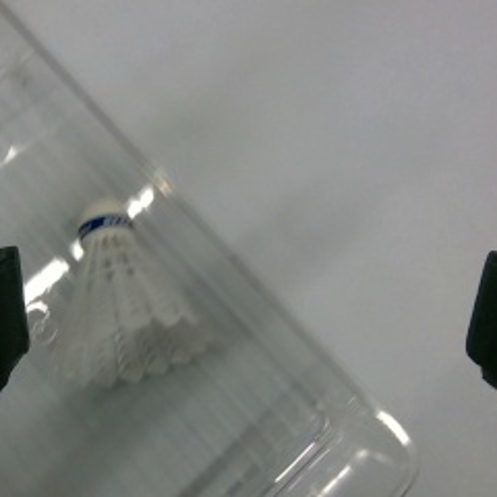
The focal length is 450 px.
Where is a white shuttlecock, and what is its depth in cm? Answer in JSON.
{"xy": [129, 334], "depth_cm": 21.0}
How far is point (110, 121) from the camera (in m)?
0.23
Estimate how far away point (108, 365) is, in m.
0.21
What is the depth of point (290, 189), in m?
0.23
